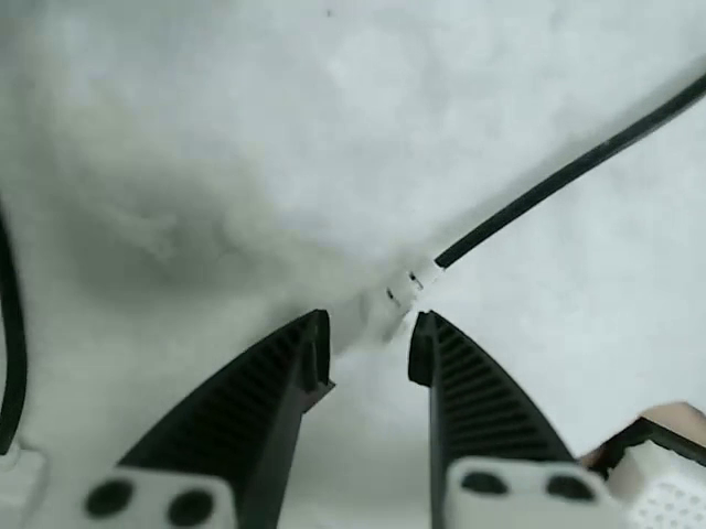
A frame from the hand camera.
the black lead at 563,177/the surface at 63,454 closer to camera	black lead at 563,177
the surface at 472,331/the surface at 413,141 closer to camera	surface at 413,141
the surface at 546,353/the surface at 556,140 closer to camera	surface at 556,140
